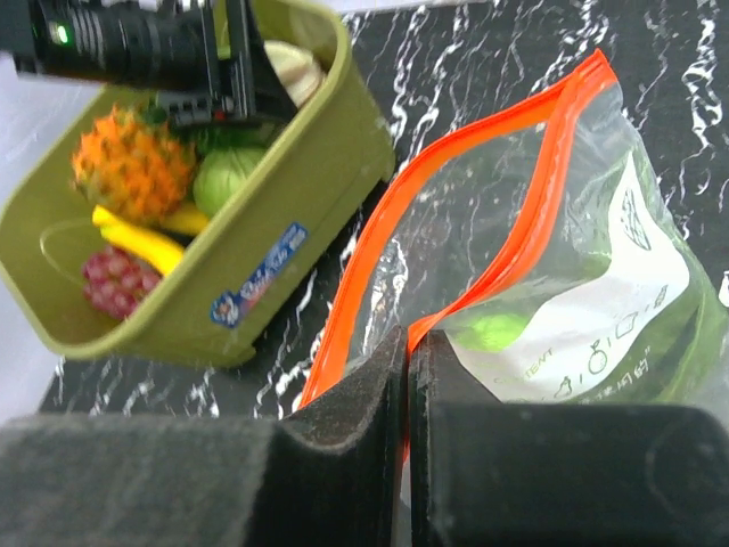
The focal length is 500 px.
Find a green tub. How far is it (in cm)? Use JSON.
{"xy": [329, 158], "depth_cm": 45.3}
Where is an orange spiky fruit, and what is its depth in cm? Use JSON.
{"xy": [134, 164], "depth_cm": 44.3}
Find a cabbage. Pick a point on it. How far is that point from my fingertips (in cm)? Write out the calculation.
Where the fingertips would meet: at (411, 335), depth ≈ 14.9 cm
Cabbage: at (228, 164), depth ≈ 48.7 cm
Forward = object depth - fingertip depth = 48.7 - 14.9 = 33.8 cm
Right of the fingertips ≈ -20.0 cm
Down from the fingertips ≈ -13.0 cm
Total distance = √(forward² + right² + down²) = √(33.8² + (-20.0)² + (-13.0)²) = 41.4 cm
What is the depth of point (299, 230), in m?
0.474
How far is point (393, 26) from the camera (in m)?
0.662
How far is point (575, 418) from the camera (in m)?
0.034
